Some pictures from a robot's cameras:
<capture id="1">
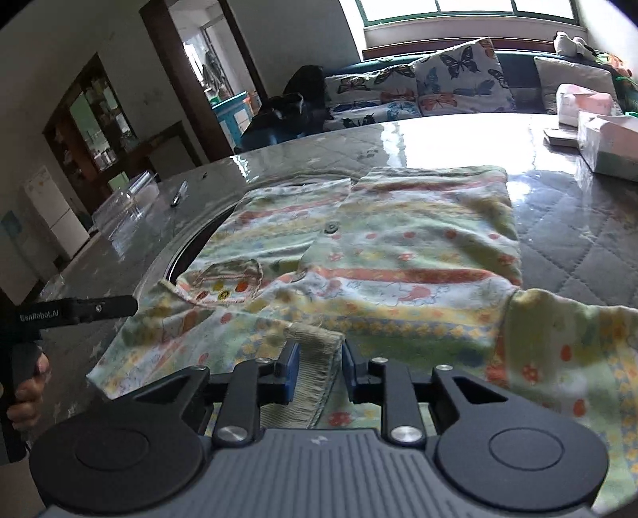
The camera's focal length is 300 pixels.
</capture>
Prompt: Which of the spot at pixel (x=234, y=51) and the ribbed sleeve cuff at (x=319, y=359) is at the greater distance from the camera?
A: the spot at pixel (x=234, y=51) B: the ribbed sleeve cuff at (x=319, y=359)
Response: A

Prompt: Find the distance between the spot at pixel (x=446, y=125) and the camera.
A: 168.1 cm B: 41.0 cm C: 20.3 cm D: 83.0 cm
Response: B

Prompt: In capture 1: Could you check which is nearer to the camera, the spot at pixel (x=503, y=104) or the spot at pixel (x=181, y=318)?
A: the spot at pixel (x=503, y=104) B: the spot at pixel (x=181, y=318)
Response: B

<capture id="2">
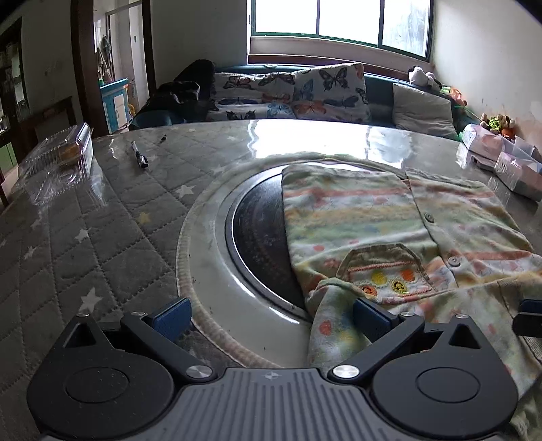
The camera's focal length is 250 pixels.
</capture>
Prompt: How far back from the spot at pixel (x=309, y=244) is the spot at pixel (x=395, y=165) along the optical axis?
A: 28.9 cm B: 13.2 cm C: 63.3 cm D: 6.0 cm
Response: B

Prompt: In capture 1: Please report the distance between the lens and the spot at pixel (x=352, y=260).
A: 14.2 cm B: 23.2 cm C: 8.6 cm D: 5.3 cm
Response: B

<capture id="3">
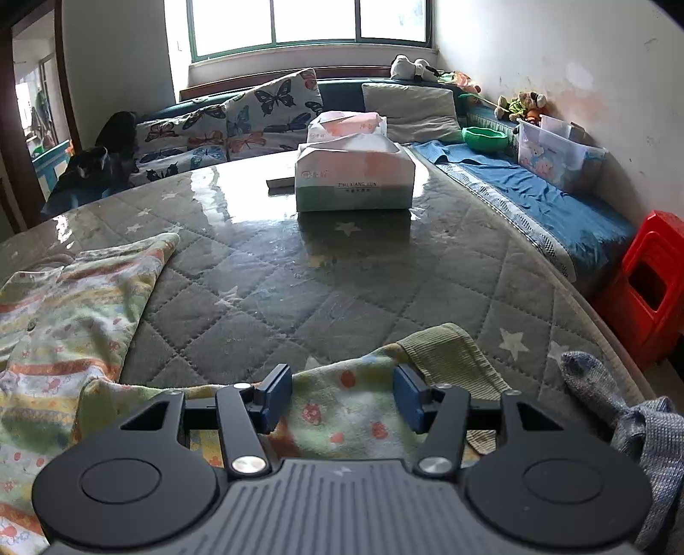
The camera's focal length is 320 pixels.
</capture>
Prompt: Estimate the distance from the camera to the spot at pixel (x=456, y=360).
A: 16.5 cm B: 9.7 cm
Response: A

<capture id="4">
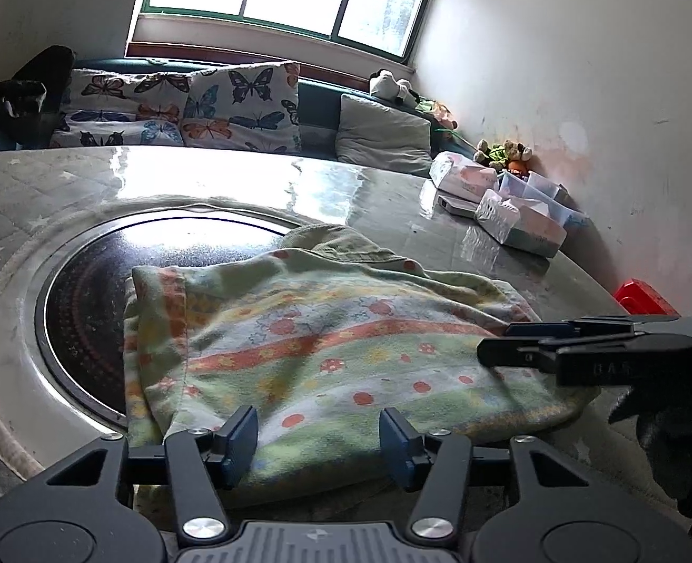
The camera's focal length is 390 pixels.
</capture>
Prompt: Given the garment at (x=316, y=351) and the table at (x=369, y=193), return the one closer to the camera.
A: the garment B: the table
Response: A

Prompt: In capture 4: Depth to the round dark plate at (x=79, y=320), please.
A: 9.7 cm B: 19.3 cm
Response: B

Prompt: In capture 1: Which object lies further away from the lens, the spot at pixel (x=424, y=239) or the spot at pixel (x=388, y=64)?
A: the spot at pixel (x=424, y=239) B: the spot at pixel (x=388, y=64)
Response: B

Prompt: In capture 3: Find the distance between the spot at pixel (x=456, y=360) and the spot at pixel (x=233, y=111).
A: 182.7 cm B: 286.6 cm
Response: A

